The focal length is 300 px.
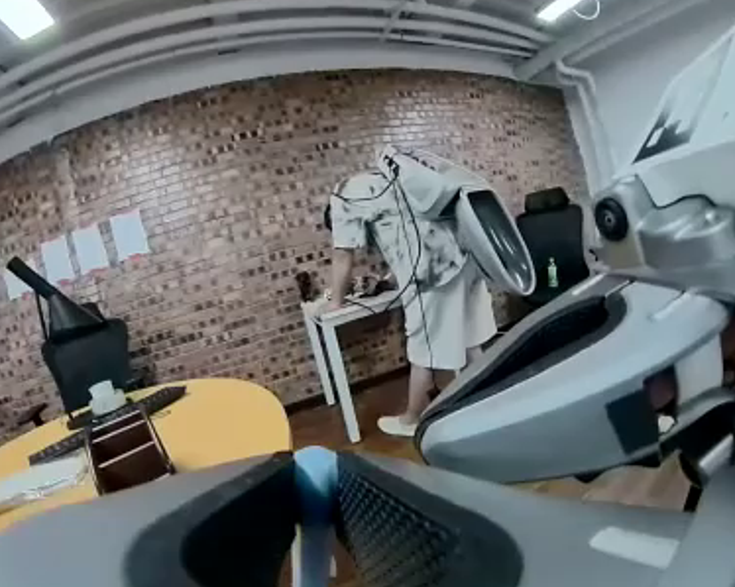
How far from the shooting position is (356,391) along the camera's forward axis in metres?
2.124

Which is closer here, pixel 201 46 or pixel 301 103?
pixel 201 46

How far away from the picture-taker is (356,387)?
6.988 feet

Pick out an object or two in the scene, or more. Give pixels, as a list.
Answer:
- utility knife (309,531)

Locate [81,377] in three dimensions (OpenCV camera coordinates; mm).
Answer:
(-1502, 443, 1097)

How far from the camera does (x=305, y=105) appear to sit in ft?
6.272

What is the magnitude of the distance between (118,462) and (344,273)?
3.761 ft

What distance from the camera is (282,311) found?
1914mm

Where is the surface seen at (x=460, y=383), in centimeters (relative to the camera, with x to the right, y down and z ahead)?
(3.8, 3.5, 11.5)

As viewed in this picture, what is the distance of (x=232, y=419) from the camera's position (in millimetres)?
536

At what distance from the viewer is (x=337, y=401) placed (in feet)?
6.684

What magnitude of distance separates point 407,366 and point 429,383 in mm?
924

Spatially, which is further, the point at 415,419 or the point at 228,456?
the point at 415,419

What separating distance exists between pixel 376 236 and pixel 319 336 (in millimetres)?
926

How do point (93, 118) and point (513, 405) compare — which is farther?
point (93, 118)

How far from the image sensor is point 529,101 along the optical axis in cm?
280.1

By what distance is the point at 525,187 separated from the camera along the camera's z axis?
2.730 metres

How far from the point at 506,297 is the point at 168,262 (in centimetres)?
272.1
